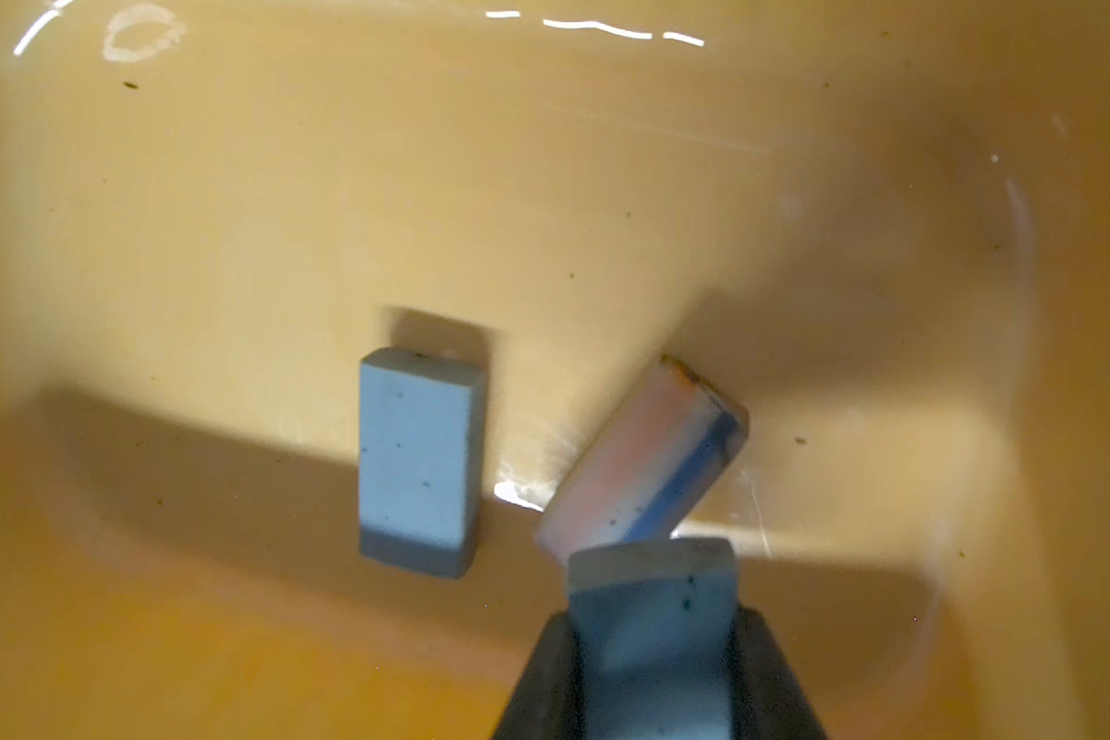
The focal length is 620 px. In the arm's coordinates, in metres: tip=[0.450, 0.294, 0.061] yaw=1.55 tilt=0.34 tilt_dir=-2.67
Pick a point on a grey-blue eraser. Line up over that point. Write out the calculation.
Grey-blue eraser: pixel (652, 665)
Spot straight below the gripper: (641, 634)
Offset right in the picture ≈ 0.003 m
Offset up in the picture ≈ 0.004 m
Picture right, in the arm's axes = (cos(yaw), sin(yaw)) = (cos(1.55), sin(1.55)) = (0.021, 1.000)
Picture up, in the arm's axes = (-sin(yaw), cos(yaw)) = (-1.000, 0.021)
Move = offset right · picture right + offset up · picture up = 0.003 · (0.021, 1.000) + 0.004 · (-1.000, 0.021) = (-0.004, 0.003) m
Target = tip + move = (0.450, 0.294) + (-0.004, 0.003) = (0.446, 0.297) m
Distance to move = √((-0.004)² + 0.003²) = 0.005 m
Already lined up (within 0.02 m)? 0.005 < 0.02, so yes
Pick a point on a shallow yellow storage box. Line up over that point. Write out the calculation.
Shallow yellow storage box: pixel (323, 145)
Spot straight below the gripper: (641, 634)
Offset right in the picture ≈ -0.074 m
Offset up in the picture ≈ 0.070 m
Picture right, in the arm's axes = (cos(yaw), sin(yaw)) = (cos(1.55), sin(1.55)) = (0.021, 1.000)
Picture up, in the arm's axes = (-sin(yaw), cos(yaw)) = (-1.000, 0.021)
Move = offset right · picture right + offset up · picture up = -0.074 · (0.021, 1.000) + 0.070 · (-1.000, 0.021) = (-0.072, -0.073) m
Target = tip + move = (0.450, 0.294) + (-0.072, -0.073) = (0.378, 0.221) m
Distance to move = √((-0.072)² + (-0.073)²) = 0.103 m
Already lined up (within 0.02 m)? 0.103 ≥ 0.02, so no
